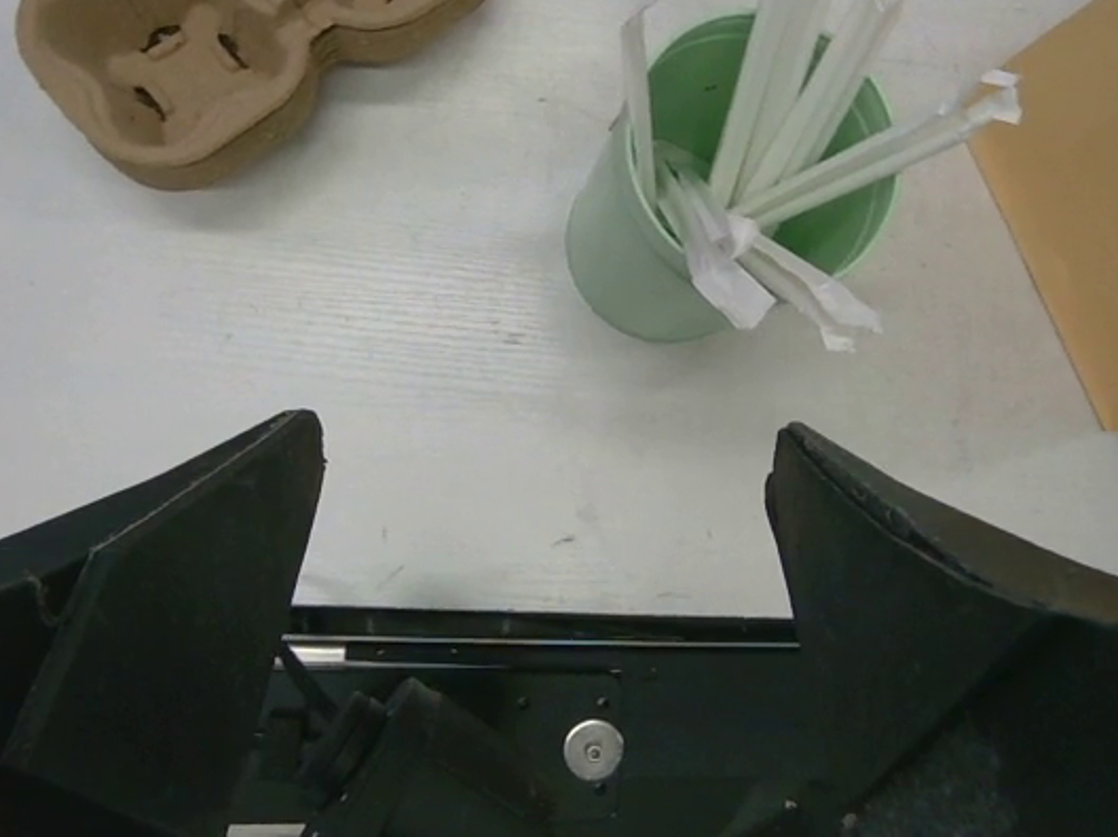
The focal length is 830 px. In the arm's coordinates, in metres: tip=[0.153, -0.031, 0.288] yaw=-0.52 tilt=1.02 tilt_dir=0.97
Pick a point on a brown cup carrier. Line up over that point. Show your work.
Brown cup carrier: pixel (182, 34)
Spot straight below the gripper: (497, 443)
Offset right in the image ≈ -0.154 m
Offset up in the image ≈ 0.191 m
Image right, in the arm's axes = (cos(yaw), sin(yaw)) = (cos(-0.52), sin(-0.52)) = (0.868, -0.497)
Image up, in the arm's axes = (-sin(yaw), cos(yaw)) = (0.497, 0.868)
Move = offset right · image right + offset up · image up = -0.154 · (0.868, -0.497) + 0.191 · (0.497, 0.868) = (-0.039, 0.242) m
New position = tip + move = (0.153, -0.031) + (-0.039, 0.242) = (0.114, 0.211) m
Distance to move = √((-0.039)² + 0.242²) = 0.245 m
Already lined up (within 0.02 m)? 0.245 ≥ 0.02, so no
